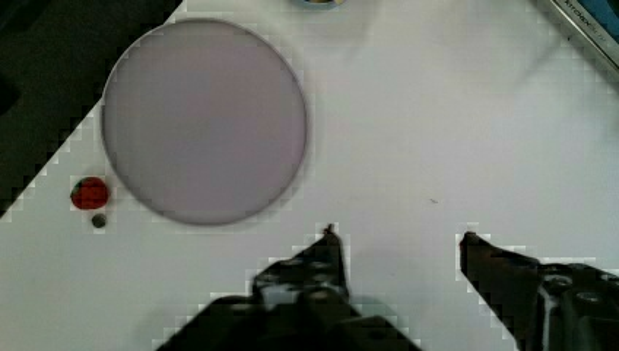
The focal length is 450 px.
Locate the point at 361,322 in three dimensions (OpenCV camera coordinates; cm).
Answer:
(0.9, 3.0, 8.9)

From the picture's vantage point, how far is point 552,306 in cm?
11.9

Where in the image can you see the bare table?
(451, 132)

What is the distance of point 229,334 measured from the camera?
9.3cm

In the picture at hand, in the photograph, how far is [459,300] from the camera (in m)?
0.53

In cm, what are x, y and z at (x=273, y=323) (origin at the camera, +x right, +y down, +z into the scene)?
(-1.0, 3.6, 10.7)

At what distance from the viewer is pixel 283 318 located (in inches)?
4.22

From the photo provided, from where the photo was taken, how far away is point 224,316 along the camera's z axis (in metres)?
0.10

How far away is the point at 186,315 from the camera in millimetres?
528

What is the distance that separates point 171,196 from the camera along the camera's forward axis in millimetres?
521

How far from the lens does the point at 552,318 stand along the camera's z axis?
0.392 ft
